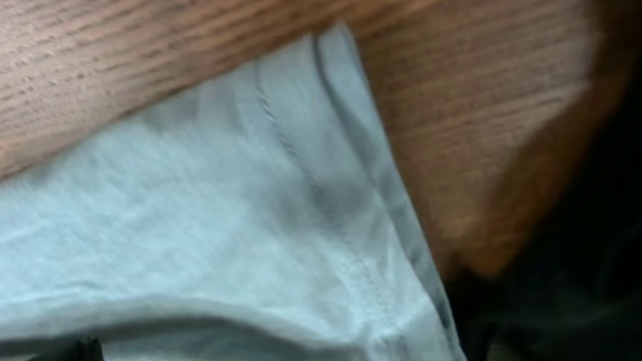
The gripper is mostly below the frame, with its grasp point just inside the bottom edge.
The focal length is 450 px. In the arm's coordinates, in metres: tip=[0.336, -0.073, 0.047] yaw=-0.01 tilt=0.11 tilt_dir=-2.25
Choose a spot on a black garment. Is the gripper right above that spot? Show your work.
Black garment: pixel (616, 299)
Where the gripper would land: (307, 220)
Gap right in the image ≈ 0.082 m
Gap up in the image ≈ -0.002 m
Image right, in the arm's axes = (cos(yaw), sin(yaw)) = (cos(-0.01), sin(-0.01)) = (1.000, -0.010)
Image up, in the arm's axes = (-sin(yaw), cos(yaw)) = (0.010, 1.000)
Move = gap right · image right + gap up · image up = 0.082 · (1.000, -0.010) + (-0.002) · (0.010, 1.000) = (0.082, -0.003) m
New position = tip + move = (0.336, -0.073) + (0.082, -0.003) = (0.418, -0.076) m
Length of the move = √(0.082² + (-0.003)²) = 0.082 m
Lined up (within 0.02 m)? 0.082 ≥ 0.02, so no
